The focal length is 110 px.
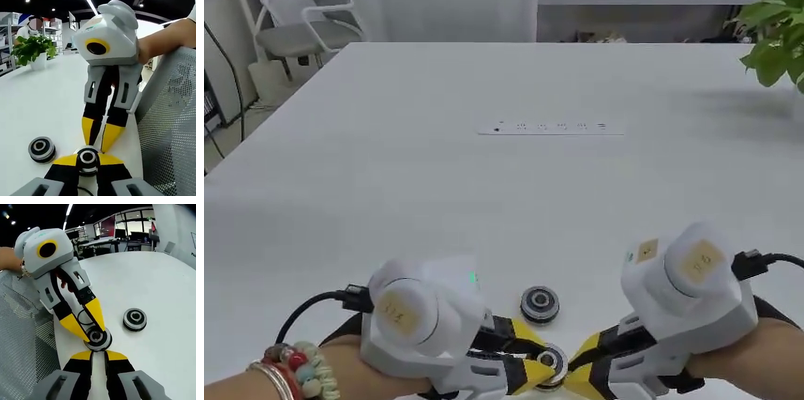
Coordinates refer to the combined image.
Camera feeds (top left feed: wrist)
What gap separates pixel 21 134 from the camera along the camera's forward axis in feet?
0.527

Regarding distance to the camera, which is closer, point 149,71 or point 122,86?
point 122,86

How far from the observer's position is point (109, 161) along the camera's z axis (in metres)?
0.089

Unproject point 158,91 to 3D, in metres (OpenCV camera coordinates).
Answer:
(0.136, -0.017, 0.208)

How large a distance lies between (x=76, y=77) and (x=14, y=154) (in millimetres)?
402

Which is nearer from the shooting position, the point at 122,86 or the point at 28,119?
the point at 122,86

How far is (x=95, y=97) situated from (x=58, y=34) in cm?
507.6

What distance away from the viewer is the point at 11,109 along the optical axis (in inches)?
9.14

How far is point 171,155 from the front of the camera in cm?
11.3

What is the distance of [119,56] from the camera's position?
11.0 centimetres

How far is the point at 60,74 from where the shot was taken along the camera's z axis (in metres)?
0.528

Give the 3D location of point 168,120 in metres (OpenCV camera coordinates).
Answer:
(0.129, 0.037, 0.157)

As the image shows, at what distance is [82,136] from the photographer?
17.2cm

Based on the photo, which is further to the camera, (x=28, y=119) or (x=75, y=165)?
(x=28, y=119)

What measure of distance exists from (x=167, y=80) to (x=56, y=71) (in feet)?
1.951

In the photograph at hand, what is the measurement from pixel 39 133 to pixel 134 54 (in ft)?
0.651

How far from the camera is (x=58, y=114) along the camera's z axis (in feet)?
0.732

